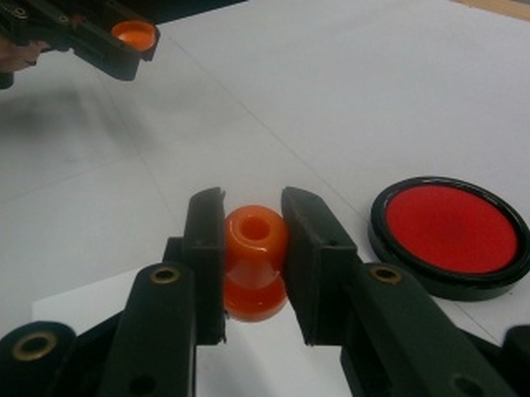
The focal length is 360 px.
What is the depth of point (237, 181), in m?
0.231
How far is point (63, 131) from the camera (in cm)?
29.6
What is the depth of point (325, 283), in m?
0.074
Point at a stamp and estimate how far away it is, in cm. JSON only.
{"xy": [252, 258], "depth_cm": 9.0}
